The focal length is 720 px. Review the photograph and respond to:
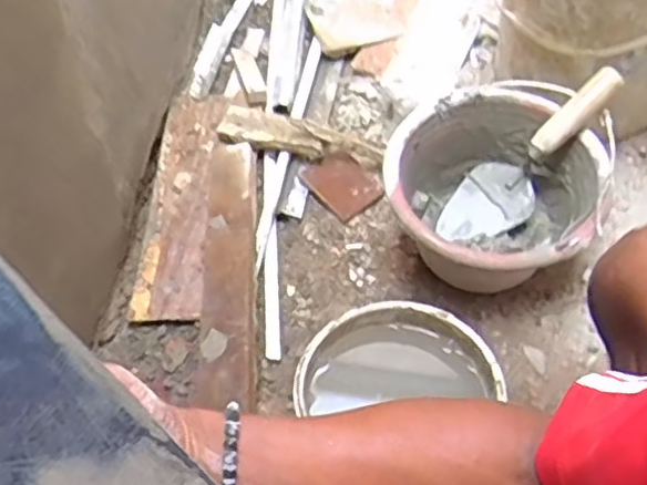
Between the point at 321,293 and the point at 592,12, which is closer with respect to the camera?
the point at 592,12

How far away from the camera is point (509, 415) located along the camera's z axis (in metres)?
0.45

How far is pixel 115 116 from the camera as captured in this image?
85.4cm

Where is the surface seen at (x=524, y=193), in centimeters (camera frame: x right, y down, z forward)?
(23.6, -5.8, 83.7)

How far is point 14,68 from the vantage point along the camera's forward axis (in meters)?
0.63

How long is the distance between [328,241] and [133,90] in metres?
0.31

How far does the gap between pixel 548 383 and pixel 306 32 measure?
643 millimetres

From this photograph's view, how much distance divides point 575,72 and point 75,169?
607 millimetres

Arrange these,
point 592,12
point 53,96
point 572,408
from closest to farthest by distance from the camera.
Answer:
point 572,408 < point 53,96 < point 592,12

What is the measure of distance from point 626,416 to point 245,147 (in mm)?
686

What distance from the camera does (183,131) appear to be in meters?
1.02

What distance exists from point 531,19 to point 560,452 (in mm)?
643

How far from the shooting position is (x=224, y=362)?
0.78 metres

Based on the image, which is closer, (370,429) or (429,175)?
(370,429)

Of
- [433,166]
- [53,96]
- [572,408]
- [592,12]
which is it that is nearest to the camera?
[572,408]

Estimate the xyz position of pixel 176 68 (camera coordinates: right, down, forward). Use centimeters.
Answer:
(-21.6, -25.8, 106.8)

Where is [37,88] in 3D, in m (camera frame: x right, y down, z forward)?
(-0.263, -0.142, 0.669)

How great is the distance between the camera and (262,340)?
868 millimetres

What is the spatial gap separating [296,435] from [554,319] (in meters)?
0.51

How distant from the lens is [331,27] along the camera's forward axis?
1.10 m

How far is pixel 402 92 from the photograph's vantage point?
1.01 m

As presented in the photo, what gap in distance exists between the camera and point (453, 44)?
1.09 meters

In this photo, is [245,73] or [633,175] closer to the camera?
[633,175]
